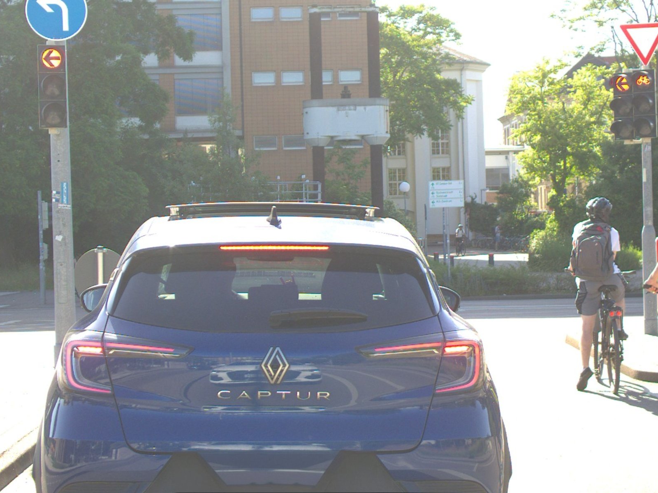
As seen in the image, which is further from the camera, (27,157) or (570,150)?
(570,150)

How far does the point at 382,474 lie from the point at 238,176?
1431 inches

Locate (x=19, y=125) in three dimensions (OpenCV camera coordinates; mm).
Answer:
(-11525, -4475, 52398)

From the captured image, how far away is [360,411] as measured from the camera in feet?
16.1

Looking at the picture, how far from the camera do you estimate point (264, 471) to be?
4874 millimetres

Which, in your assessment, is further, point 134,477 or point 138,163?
point 138,163

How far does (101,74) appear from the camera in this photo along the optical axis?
5391cm

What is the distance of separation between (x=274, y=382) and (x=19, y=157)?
4734 cm

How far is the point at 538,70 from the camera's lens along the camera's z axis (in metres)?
78.2

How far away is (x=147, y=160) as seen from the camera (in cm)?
6152

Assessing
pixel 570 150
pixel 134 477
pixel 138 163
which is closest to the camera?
pixel 134 477

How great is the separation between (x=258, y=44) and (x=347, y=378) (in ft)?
248

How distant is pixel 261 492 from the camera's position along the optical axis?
4.80 meters

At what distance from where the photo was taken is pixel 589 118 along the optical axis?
249ft

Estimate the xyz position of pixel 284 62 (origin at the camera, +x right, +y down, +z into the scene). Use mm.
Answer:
(-2509, -10333, 79484)

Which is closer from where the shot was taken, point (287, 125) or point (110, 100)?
point (110, 100)

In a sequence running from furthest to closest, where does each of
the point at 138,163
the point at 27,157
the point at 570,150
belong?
the point at 570,150
the point at 138,163
the point at 27,157

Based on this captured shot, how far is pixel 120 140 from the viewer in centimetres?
5281

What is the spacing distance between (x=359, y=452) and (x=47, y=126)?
49188 millimetres

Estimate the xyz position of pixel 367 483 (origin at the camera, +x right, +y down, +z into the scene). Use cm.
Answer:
(13, 82, 490)

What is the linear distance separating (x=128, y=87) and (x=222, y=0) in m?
26.3

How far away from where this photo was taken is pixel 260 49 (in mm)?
79382

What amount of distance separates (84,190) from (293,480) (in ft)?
161
